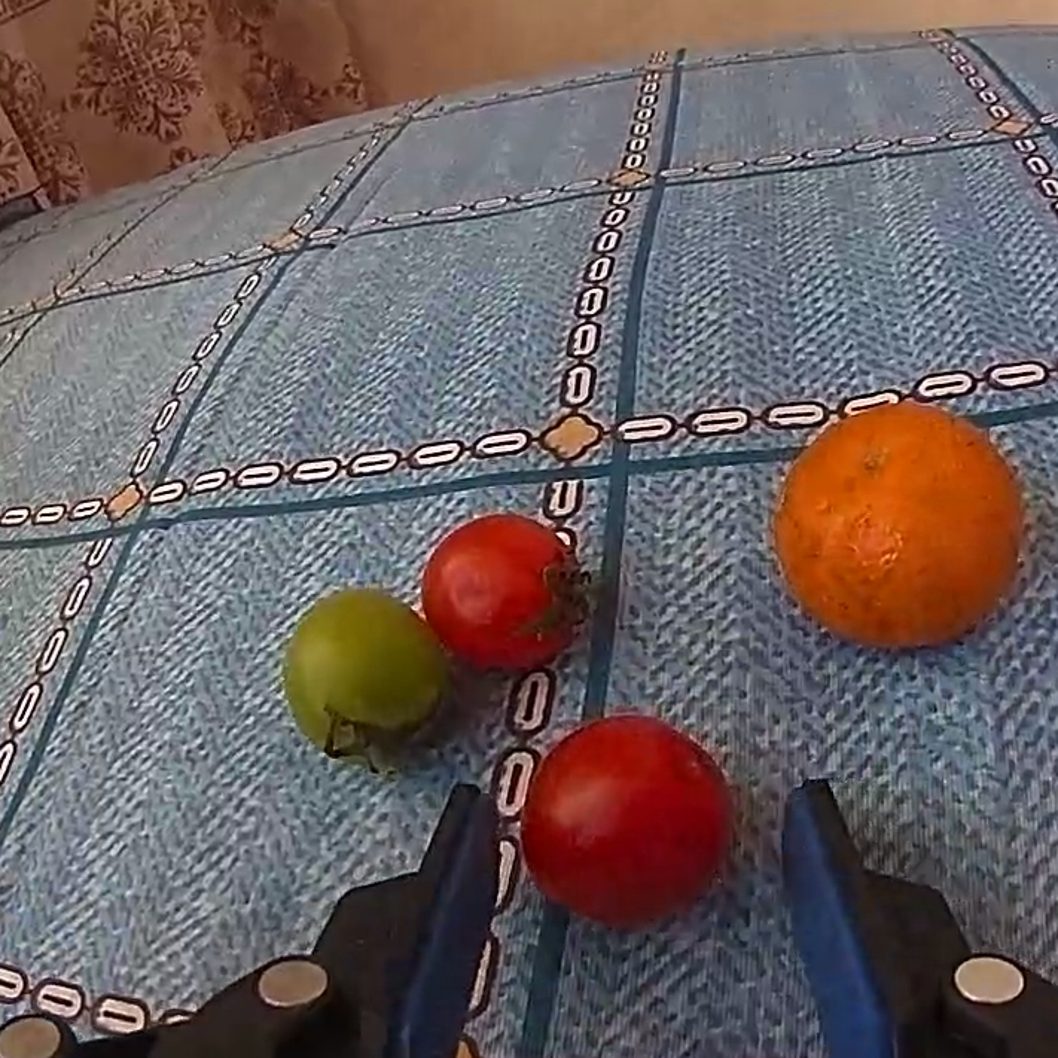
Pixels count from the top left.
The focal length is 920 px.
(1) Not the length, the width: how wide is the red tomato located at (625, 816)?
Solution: 27mm.
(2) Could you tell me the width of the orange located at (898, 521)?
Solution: 39mm.
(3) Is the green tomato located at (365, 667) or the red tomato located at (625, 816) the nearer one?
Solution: The red tomato.
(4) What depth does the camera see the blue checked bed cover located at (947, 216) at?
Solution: 218mm.
